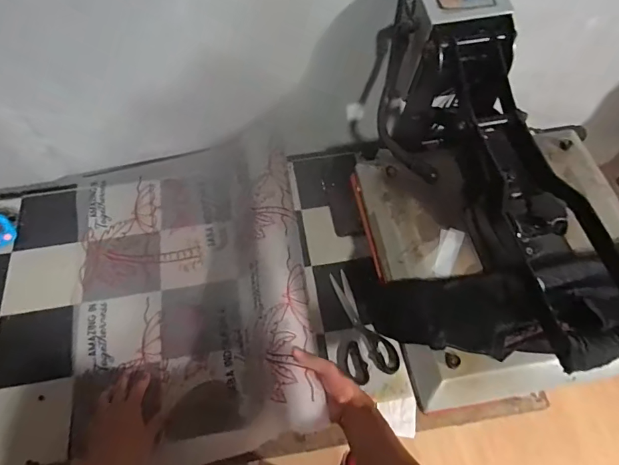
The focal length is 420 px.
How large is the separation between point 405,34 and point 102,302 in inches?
27.25

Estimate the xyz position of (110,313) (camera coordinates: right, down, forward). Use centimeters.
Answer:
(-35.4, 14.3, 75.9)

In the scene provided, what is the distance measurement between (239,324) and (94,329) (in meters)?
0.26

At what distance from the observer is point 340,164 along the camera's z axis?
91.0cm

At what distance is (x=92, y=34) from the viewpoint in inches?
28.78

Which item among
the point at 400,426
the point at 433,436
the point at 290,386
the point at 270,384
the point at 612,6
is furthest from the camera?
the point at 433,436

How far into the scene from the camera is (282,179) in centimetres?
82.2

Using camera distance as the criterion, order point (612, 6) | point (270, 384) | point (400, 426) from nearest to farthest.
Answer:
1. point (270, 384)
2. point (612, 6)
3. point (400, 426)

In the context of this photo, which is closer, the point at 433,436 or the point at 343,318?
the point at 343,318

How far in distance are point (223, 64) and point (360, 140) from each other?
14.17 inches

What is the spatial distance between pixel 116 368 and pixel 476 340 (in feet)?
1.90

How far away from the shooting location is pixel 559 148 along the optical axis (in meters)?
0.67

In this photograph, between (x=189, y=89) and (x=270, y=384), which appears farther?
(x=189, y=89)

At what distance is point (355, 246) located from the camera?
0.81 meters

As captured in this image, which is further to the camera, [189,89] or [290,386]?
[189,89]

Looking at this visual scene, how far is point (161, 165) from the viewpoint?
922 mm

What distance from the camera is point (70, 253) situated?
0.82m

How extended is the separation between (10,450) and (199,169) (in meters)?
0.58

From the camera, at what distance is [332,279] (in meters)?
0.79

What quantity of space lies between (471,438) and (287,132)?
115.2 cm

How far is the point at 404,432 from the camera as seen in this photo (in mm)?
1076

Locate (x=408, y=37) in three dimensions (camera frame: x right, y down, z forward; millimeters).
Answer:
(159, -314, 668)

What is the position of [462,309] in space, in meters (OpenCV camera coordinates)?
(0.192, 0.096, 0.531)
